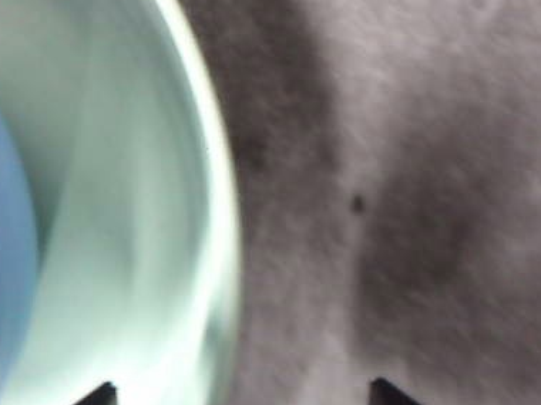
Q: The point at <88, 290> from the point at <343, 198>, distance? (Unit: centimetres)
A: I'd say 6.8 cm.
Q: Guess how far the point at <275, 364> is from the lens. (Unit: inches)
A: Roughly 5.5 in.
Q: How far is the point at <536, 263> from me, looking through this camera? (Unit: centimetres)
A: Depth: 12.2 cm.
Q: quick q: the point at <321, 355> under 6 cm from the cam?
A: No.
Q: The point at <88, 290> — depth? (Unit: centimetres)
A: It's about 15.6 cm away.
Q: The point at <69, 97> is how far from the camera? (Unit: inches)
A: I'd estimate 6.2 in.
